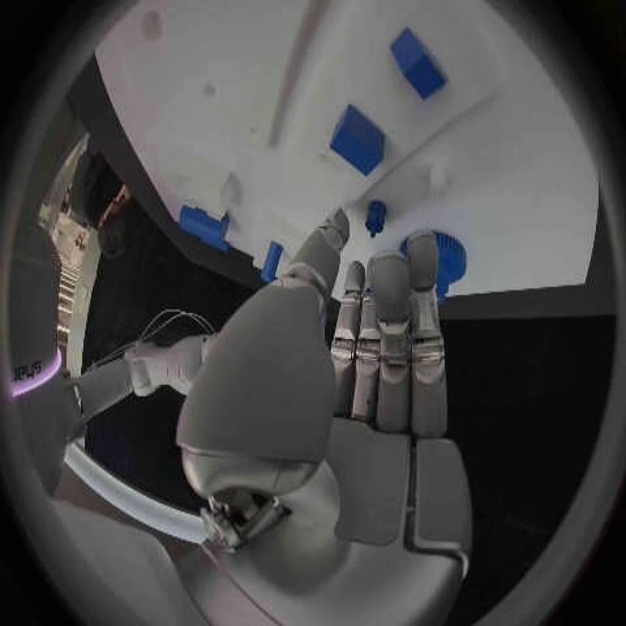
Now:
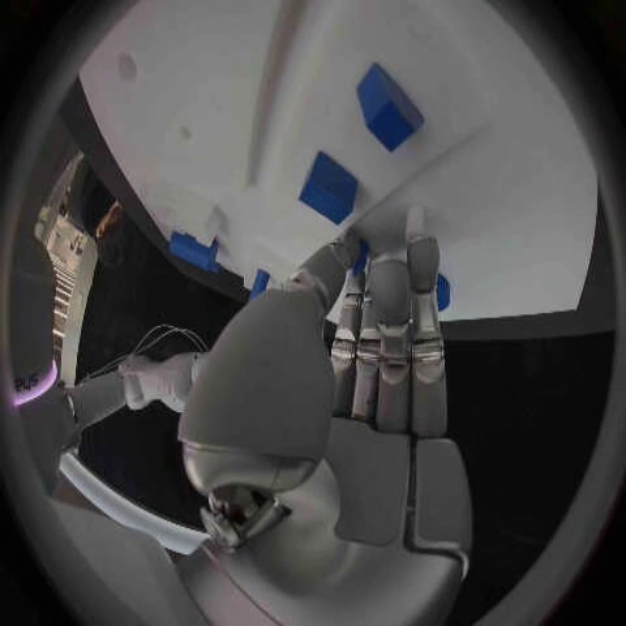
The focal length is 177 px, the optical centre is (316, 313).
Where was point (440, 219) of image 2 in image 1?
[459, 181]
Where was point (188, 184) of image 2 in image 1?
[203, 151]
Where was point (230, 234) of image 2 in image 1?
[244, 205]
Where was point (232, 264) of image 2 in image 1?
[243, 240]
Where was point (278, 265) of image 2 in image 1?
[293, 236]
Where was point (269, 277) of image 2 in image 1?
[282, 250]
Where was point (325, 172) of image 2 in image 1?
[354, 125]
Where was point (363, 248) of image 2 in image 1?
[381, 210]
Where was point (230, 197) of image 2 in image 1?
[247, 162]
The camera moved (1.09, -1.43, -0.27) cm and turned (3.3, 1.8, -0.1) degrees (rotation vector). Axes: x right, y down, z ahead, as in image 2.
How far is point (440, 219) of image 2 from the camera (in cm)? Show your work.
Same point in image 1: (459, 181)
Lens distortion: too large to triangulate
Estimated depth ≈ 7.7 cm
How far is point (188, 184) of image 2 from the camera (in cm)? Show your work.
Same point in image 1: (203, 151)
Lens distortion: too large to triangulate
Estimated depth ≈ 10.7 cm
